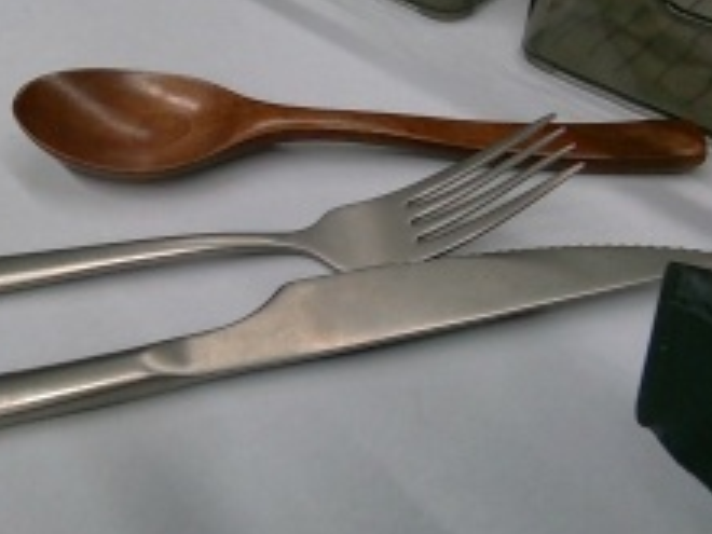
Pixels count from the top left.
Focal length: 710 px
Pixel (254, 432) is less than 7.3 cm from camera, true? Nope.
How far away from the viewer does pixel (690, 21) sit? About 18.6 cm.
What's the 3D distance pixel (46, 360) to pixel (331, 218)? About 7.8 cm.
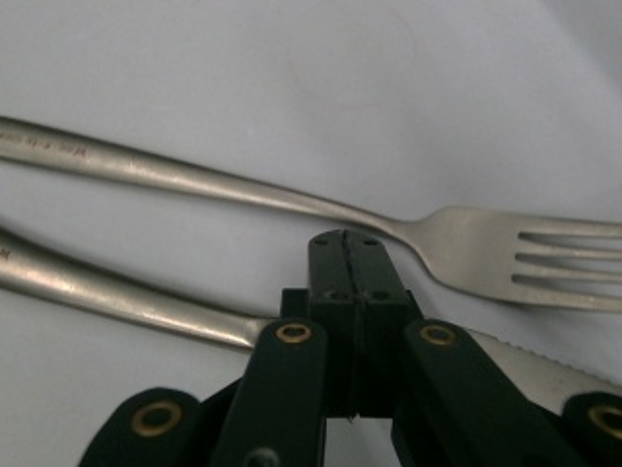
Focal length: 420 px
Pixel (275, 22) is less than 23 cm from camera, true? Yep.
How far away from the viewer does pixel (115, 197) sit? About 11.8 cm.
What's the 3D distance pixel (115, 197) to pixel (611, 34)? About 15.4 cm.
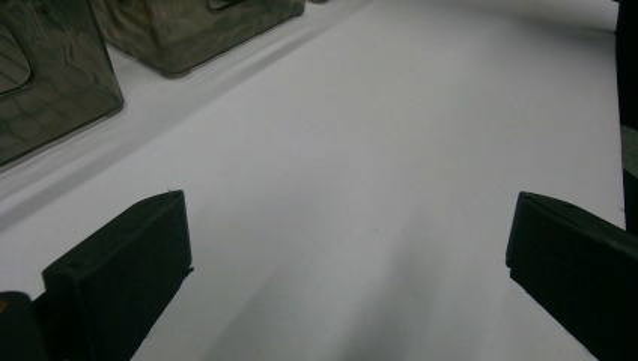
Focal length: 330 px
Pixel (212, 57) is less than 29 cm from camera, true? Yep.
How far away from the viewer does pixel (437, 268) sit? About 14.5 cm.
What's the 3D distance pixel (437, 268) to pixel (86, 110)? About 18.9 cm.
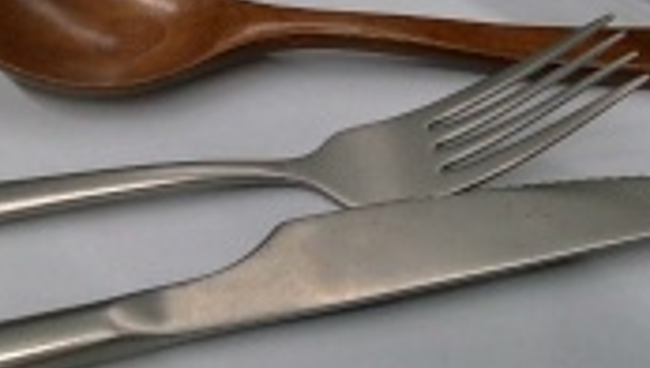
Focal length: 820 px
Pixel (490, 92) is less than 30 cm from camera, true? Yep.
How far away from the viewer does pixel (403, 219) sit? About 15.9 cm.
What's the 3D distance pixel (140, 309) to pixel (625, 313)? About 8.5 cm.
